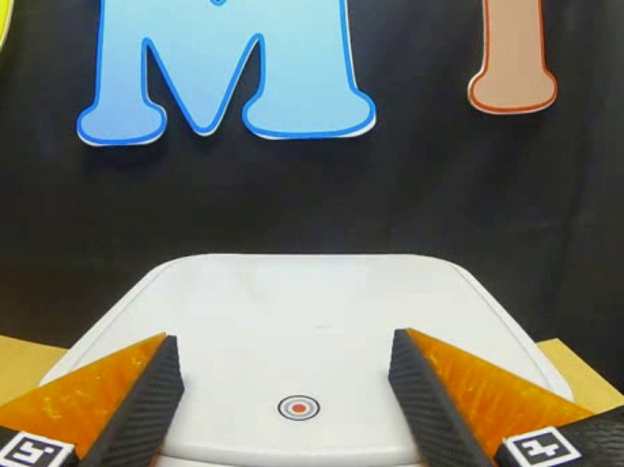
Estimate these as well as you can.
Estimate depth: pixel (53, 239).
(A) 490 millimeters
(B) 1712 millimeters
(C) 743 millimeters
(D) 1128 millimeters
(A) 490 millimeters

So is pixel (52, 31) further from the camera than 300 millimeters, would you say?
(A) No
(B) Yes
(B) Yes

Please tell me the depth of pixel (483, 111) as seen from the camera.
(A) 900 millimeters
(B) 262 millimeters
(C) 485 millimeters
(C) 485 millimeters

I need to know if pixel (78, 156) is closer than 200 millimeters to the camera.
(A) Yes
(B) No
(B) No

Looking at this photo, what's the depth of pixel (191, 455)?
(A) 123 millimeters
(B) 180 millimeters
(C) 85 millimeters
(D) 262 millimeters
(A) 123 millimeters

